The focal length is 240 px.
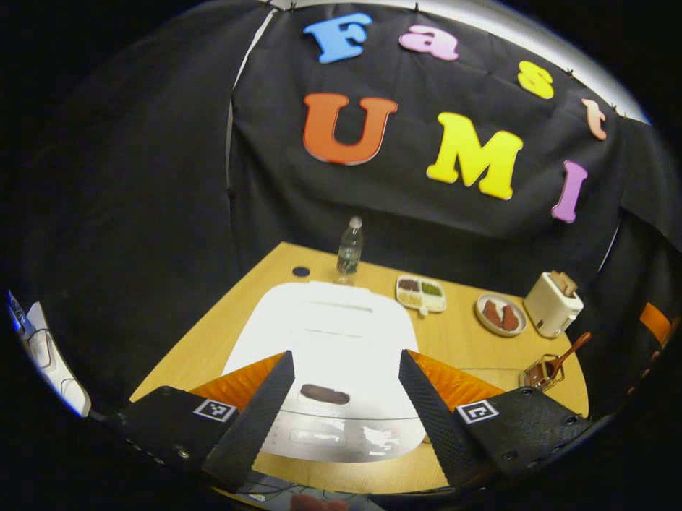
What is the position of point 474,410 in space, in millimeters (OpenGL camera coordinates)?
(50, -68, -58)

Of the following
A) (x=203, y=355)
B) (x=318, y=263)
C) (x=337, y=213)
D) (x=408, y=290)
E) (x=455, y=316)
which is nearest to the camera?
(x=203, y=355)

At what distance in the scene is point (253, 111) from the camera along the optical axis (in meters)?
0.646

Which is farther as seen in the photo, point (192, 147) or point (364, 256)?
point (364, 256)

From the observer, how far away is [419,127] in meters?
0.623

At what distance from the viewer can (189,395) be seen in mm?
66

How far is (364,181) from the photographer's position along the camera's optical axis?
2.434ft

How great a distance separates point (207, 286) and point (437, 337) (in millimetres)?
855

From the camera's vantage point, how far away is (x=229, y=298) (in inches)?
20.22

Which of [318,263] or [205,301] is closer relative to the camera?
[318,263]

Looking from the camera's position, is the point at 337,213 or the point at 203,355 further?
the point at 337,213

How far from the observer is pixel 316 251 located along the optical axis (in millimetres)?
774

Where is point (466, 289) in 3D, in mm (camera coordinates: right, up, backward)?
(412, -128, -677)

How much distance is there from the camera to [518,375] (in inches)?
14.11

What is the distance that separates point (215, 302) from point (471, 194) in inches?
44.36

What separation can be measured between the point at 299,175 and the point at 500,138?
2.432 ft

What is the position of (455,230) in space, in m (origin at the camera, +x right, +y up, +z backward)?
(0.407, 0.105, -0.752)

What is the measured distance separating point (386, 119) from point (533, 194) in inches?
23.94

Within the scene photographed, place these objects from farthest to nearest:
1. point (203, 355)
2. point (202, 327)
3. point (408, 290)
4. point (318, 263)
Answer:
point (318, 263), point (408, 290), point (202, 327), point (203, 355)

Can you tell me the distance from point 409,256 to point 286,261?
44.7 cm

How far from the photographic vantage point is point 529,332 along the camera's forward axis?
49.8 centimetres

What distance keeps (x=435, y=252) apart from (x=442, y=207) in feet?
0.633

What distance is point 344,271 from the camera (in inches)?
23.20
